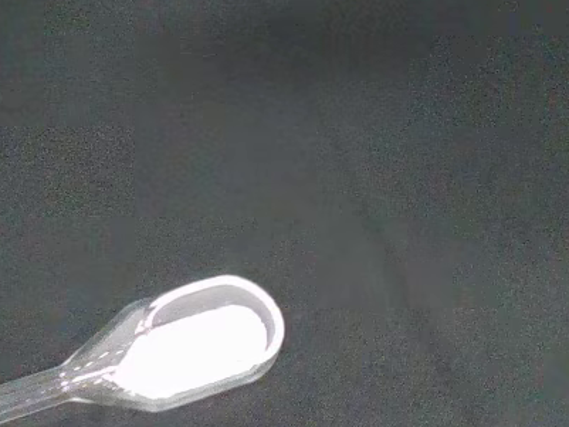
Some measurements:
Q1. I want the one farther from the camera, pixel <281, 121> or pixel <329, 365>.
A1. pixel <281, 121>

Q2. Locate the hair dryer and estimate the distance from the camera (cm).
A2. not in this picture

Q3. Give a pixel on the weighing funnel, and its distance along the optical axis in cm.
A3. <155, 359>, 28cm

